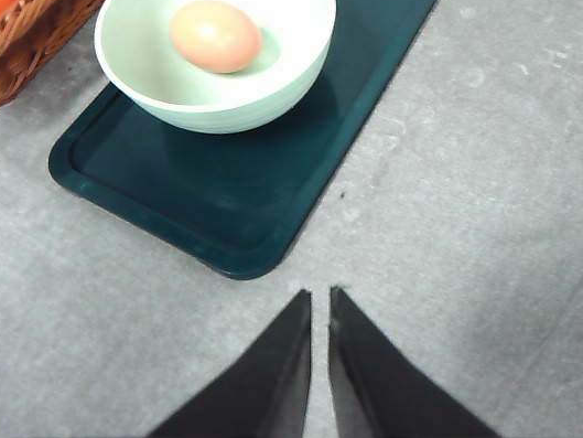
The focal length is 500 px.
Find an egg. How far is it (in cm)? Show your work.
Location: (214, 38)
Endpoints: (174, 15), (256, 56)
Size in pixels = sqrt((256 - 174)**2 + (56 - 15)**2) = 92 px
True size ~ 5.3 cm
Depth = focal length * true size / size in pixels = 500 * 5.3 / 92 = 28.8 cm
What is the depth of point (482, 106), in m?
0.310
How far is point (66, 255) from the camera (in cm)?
28.3
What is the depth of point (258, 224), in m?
0.280
